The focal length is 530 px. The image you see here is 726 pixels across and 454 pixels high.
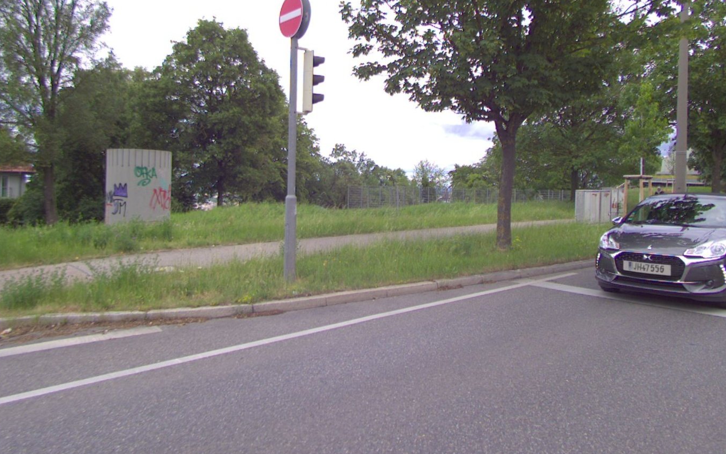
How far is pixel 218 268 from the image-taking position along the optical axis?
301 inches

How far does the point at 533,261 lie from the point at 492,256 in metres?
0.92

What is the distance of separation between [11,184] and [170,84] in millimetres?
23230

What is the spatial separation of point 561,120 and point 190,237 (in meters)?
25.8

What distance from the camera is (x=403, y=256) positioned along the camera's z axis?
8933 millimetres

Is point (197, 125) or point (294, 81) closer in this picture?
point (294, 81)

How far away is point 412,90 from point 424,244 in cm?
294

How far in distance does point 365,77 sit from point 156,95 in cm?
2512

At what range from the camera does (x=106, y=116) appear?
35.8 meters

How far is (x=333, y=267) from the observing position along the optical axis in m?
8.05

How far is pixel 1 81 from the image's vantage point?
2980 cm

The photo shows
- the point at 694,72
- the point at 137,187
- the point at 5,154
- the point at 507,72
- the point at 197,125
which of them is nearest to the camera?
the point at 507,72

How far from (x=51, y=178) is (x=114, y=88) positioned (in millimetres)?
9109

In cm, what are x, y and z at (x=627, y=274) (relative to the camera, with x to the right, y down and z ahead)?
(350, 59, 737)

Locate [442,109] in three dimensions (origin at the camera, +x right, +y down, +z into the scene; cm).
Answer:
(179, -258, 1205)

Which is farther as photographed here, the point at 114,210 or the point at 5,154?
the point at 5,154

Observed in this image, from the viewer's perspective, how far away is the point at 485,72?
34.6 ft

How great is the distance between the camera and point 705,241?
7.10 metres

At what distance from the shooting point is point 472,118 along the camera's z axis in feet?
42.2

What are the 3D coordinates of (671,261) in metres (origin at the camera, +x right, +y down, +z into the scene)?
(3.88, 0.40, 7.02)

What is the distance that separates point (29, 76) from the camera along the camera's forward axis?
2871cm

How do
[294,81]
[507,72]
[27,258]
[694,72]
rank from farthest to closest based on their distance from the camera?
[694,72] → [507,72] → [27,258] → [294,81]

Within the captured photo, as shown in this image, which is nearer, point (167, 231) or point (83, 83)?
point (167, 231)
